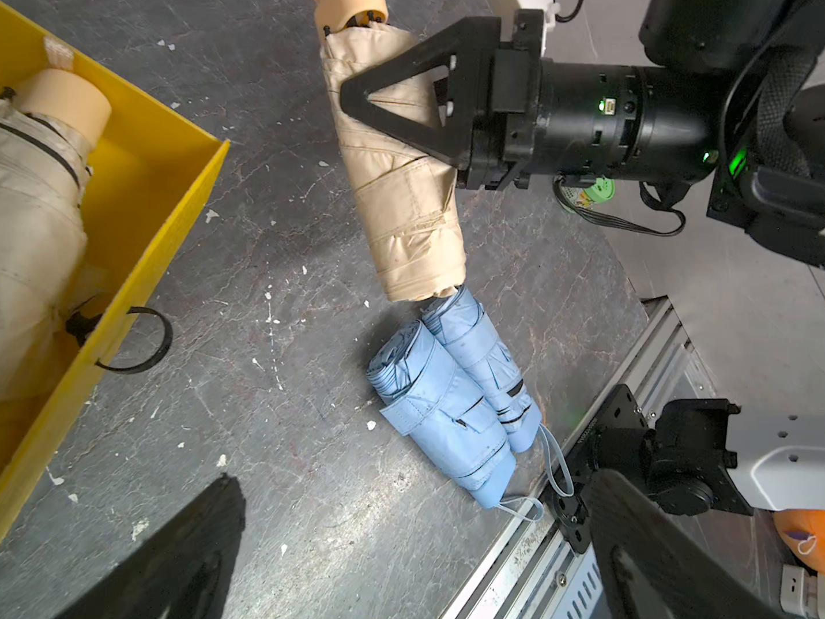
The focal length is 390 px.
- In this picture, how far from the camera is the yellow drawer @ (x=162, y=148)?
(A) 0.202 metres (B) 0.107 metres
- (A)
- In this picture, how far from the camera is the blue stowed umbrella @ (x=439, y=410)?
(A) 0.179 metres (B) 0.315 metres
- (B)
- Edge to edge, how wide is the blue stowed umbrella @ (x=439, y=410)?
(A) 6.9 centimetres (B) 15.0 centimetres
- (A)
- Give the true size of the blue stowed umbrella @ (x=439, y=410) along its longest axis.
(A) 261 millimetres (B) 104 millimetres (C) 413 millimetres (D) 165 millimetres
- (D)
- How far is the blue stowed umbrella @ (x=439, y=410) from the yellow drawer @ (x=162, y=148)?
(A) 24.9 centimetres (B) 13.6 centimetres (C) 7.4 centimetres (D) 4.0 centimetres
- (A)
